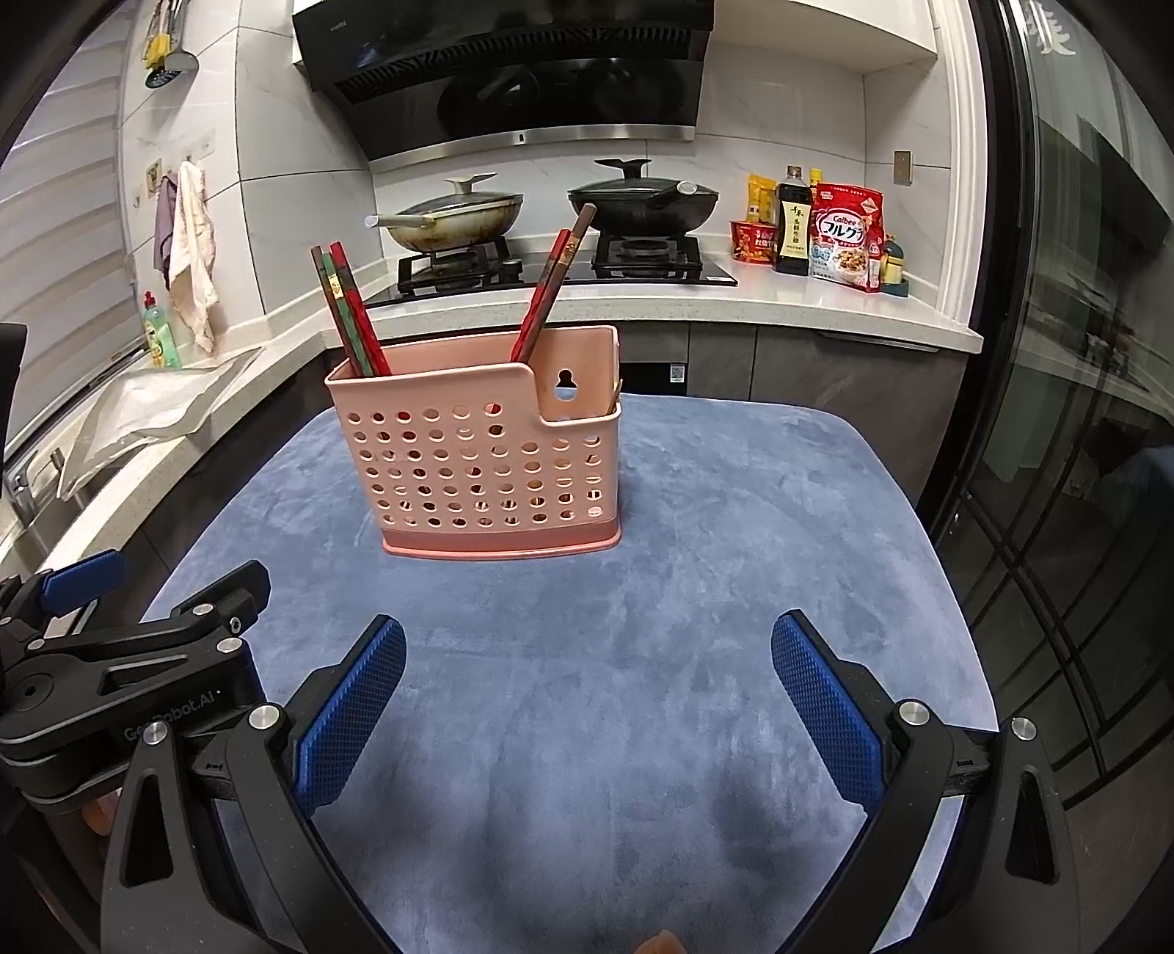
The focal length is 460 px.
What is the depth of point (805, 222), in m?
0.81
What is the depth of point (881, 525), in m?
0.33
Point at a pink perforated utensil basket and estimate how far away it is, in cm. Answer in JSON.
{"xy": [475, 461], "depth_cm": 27.9}
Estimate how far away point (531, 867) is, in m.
0.16
